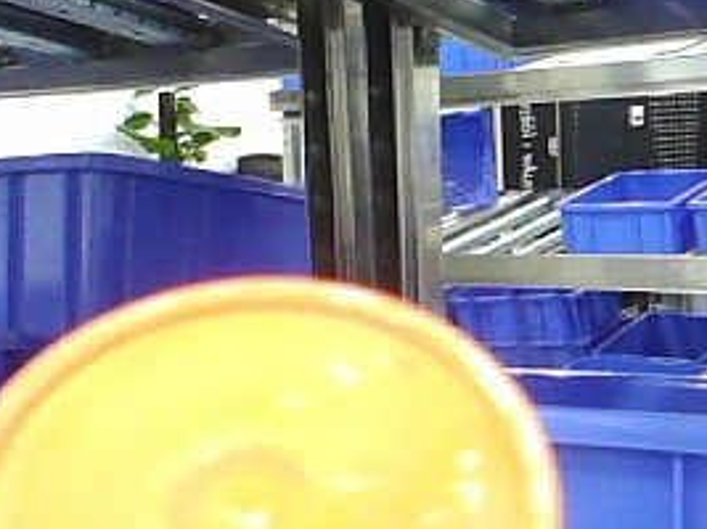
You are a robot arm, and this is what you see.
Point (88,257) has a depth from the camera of 103.1 cm.
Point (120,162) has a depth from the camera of 102.1 cm.
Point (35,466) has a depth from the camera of 9.3 cm.
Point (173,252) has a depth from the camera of 107.8 cm.
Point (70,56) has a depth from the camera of 136.3 cm.
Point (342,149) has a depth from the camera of 111.6 cm.
